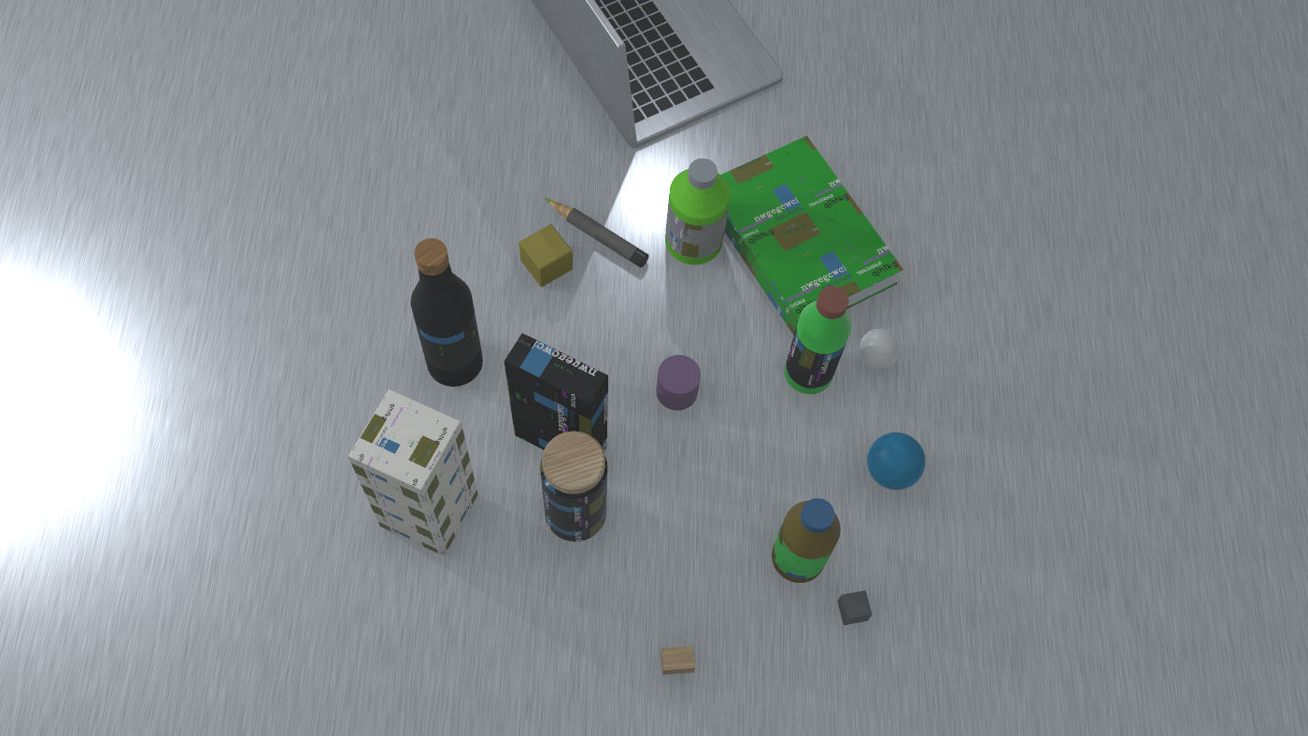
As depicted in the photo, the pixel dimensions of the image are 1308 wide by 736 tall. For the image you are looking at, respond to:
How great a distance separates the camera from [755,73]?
1.584m

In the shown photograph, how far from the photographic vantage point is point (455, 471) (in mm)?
1231

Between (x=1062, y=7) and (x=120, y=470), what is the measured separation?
1.243m

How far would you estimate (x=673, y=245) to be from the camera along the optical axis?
146.4cm

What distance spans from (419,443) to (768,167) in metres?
0.560

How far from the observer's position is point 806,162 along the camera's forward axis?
59.31 inches

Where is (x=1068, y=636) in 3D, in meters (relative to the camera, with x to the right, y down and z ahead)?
(0.414, 0.268, 1.315)

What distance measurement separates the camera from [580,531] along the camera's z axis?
1.304 m

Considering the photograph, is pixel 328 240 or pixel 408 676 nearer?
pixel 408 676

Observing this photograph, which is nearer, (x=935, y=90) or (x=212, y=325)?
(x=212, y=325)

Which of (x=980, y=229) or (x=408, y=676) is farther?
(x=980, y=229)

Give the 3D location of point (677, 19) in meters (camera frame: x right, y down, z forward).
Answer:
(0.029, -0.428, 1.615)

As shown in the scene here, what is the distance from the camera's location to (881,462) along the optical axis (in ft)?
4.374

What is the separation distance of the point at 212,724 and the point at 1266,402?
3.746 ft

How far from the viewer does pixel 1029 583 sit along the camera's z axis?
133.7 cm

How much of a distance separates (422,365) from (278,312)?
172mm

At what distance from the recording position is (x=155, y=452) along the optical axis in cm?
135.9
